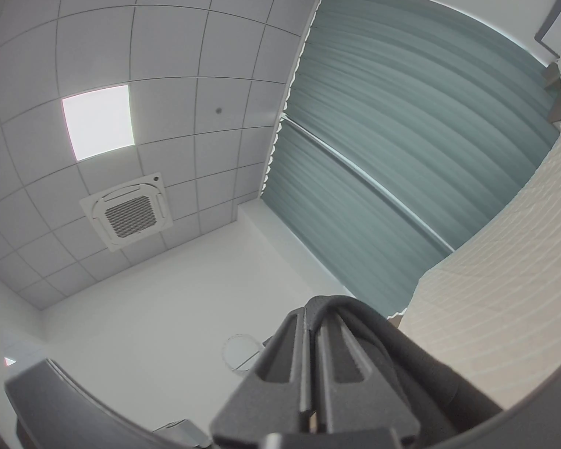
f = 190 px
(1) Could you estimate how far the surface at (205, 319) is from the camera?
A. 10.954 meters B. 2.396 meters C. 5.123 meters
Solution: B.
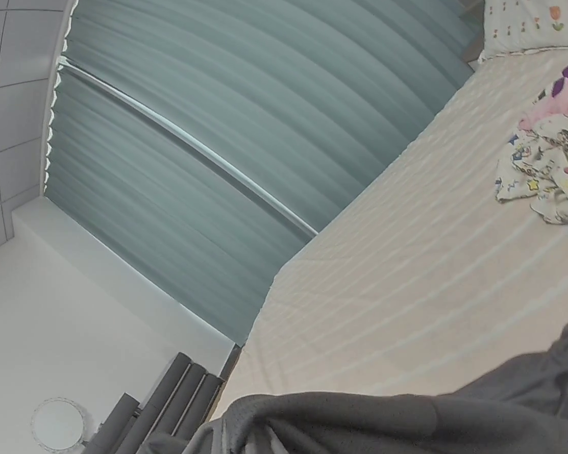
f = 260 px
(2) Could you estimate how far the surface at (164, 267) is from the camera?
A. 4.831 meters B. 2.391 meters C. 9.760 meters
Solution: B.
